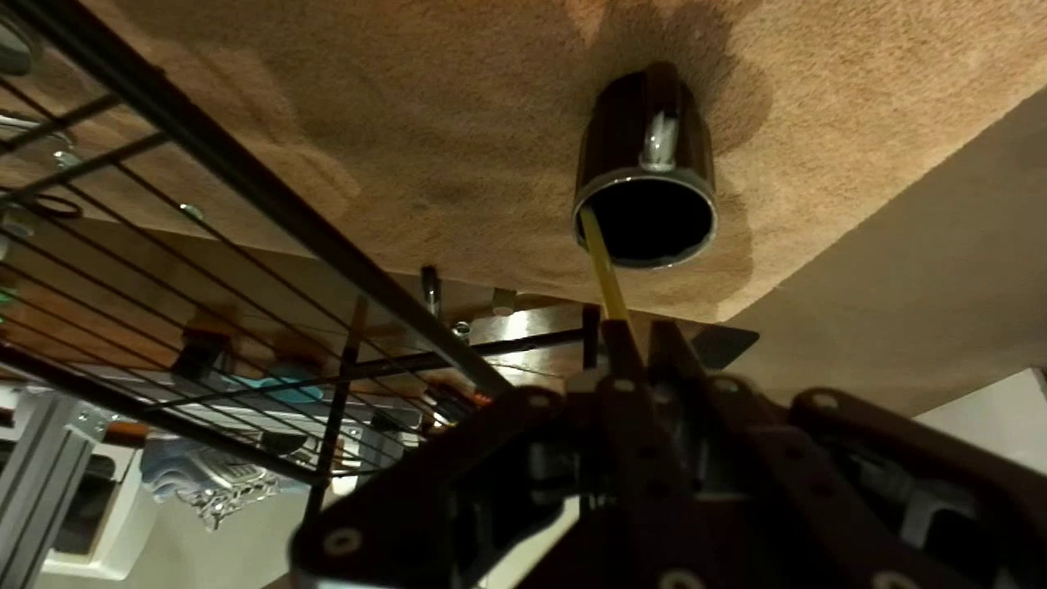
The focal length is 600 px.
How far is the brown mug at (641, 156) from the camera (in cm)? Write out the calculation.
True span ~ 10.5 cm
Edge pixels: (637, 71), (648, 268)
Span in pixels = sqrt((648 - 637)**2 + (268 - 71)**2) = 197 px
Depth = focal length * true span / span in pixels = 600 * 10.5 / 197 = 32.0 cm
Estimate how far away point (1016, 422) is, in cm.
205.7
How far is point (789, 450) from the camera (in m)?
0.098
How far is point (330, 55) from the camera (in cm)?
32.5
